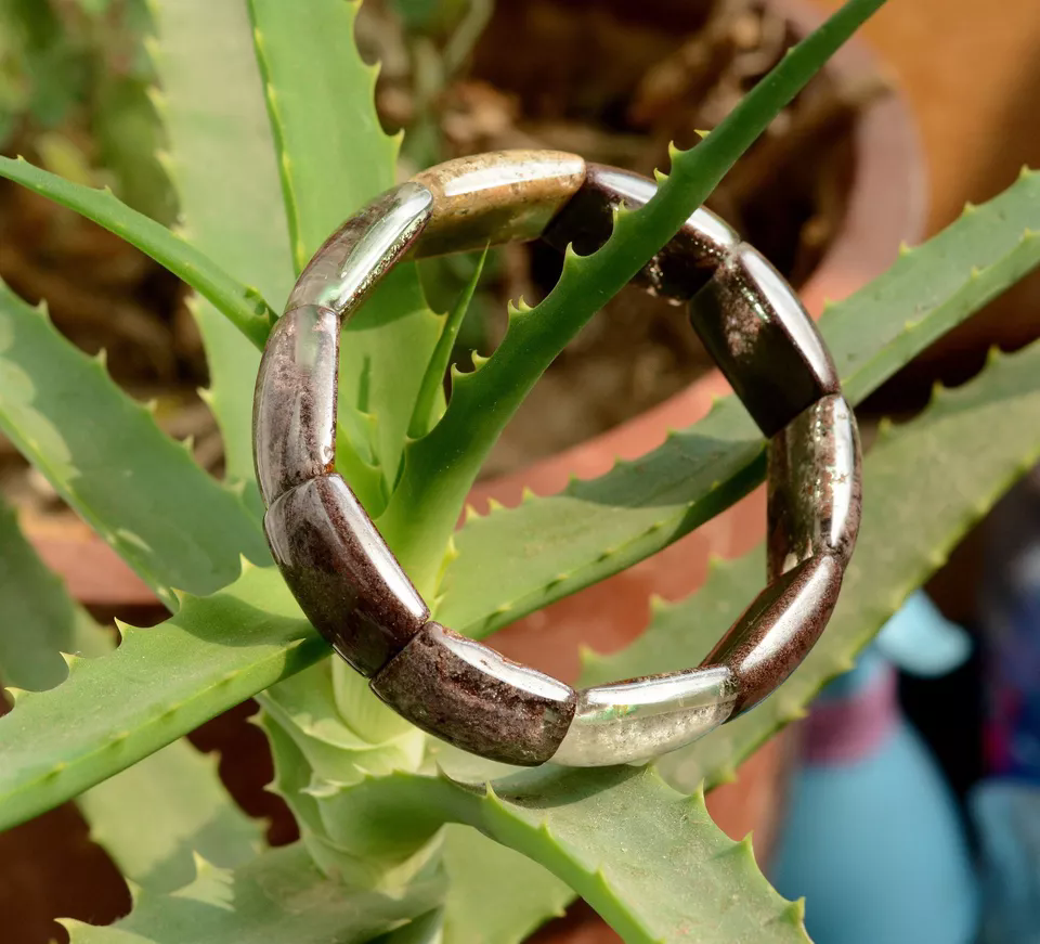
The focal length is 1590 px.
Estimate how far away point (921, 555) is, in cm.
23.0
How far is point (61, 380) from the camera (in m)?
0.225
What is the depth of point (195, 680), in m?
0.169
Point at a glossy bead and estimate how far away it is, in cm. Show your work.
Pixel: (476, 697)
Endpoints: (389, 664), (564, 732)
Apparent span = sqrt((564 - 389)^2 + (732 - 664)^2) = 188 px
Physical span ≈ 2.0 cm
Depth = focal length * physical span / apparent span = 1590 * 2.0 / 188 = 16.9 cm
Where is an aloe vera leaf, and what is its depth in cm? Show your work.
Pixel: (443, 359)
Endpoints: (415, 437), (484, 248)
Apparent span = sqrt((484 - 415)^2 + (437 - 248)^2) = 201 px
Physical span ≈ 2.4 cm
Depth = focal length * physical span / apparent span = 1590 * 2.4 / 201 = 19.0 cm
